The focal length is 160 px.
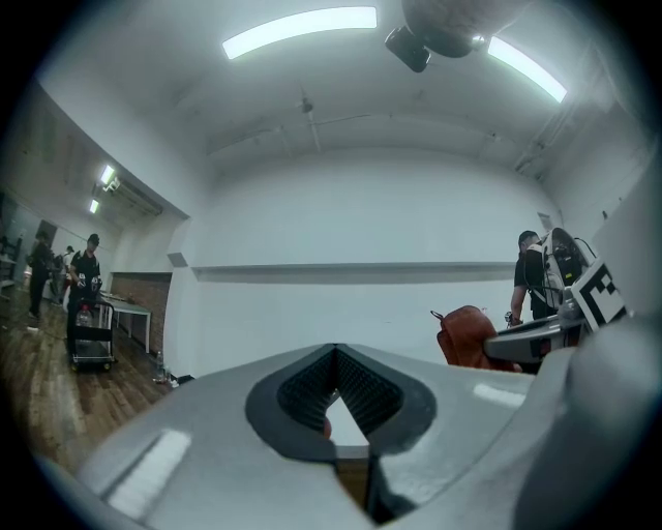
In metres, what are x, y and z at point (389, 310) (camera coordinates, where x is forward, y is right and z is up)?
(1.237, 0.481, -0.382)

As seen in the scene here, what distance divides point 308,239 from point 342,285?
50.2 cm

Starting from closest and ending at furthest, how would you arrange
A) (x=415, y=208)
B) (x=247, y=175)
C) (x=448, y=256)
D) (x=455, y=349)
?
(x=455, y=349), (x=448, y=256), (x=415, y=208), (x=247, y=175)

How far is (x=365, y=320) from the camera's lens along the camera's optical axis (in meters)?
1.24

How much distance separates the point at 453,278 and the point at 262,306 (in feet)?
5.94

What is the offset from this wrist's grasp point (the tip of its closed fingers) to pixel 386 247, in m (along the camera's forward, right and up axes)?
(1.133, 0.440, 0.191)

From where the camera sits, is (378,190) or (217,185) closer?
(378,190)

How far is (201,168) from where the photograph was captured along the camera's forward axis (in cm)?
153.5

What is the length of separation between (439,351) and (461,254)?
0.86 metres

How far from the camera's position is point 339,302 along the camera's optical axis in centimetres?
131.2

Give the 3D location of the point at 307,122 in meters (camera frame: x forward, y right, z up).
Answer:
(1.341, -0.264, 1.546)

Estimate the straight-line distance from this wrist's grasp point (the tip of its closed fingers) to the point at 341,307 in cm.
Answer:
122.9

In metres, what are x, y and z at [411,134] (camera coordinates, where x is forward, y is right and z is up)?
(1.380, 0.917, 1.516)

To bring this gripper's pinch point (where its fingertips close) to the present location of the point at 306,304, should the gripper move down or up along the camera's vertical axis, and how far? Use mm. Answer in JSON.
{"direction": "down", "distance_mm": 303}

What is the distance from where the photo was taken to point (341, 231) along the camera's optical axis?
1.34 m

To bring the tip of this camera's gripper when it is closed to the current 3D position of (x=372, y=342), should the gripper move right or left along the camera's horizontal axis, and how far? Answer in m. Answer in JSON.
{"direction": "right", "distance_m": 0.326}

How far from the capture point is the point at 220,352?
1303 millimetres

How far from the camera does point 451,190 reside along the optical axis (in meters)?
1.32

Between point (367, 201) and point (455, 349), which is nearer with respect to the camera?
point (455, 349)

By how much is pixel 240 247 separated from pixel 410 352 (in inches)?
72.20

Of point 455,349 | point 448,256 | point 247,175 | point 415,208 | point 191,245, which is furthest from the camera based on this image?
point 247,175

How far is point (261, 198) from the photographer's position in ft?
5.24

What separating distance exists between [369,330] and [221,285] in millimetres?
1603

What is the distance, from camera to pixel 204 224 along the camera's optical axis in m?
1.65

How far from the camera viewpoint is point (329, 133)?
1472 millimetres

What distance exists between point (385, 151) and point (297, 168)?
1071 millimetres

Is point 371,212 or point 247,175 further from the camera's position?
point 247,175
